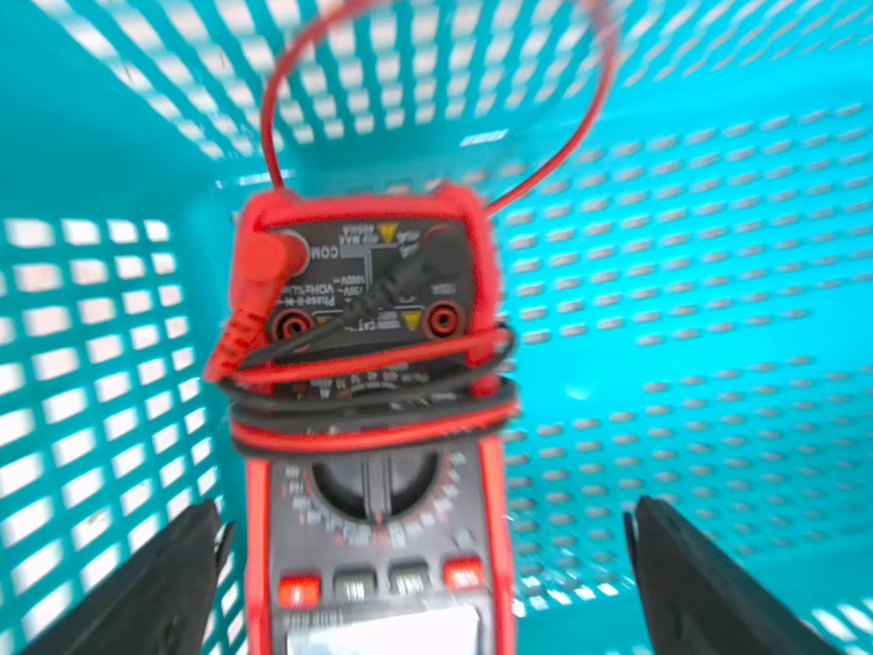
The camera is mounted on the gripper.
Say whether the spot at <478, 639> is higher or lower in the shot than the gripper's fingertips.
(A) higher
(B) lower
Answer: (B)
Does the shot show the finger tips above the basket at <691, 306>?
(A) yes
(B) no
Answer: (B)
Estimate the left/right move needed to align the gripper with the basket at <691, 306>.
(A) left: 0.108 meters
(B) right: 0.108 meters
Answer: (B)
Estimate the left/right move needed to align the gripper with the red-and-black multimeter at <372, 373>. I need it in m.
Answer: Left: 0.014 meters.
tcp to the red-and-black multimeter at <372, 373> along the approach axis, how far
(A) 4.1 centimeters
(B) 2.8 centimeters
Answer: (B)
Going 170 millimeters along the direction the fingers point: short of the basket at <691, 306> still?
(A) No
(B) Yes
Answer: (A)
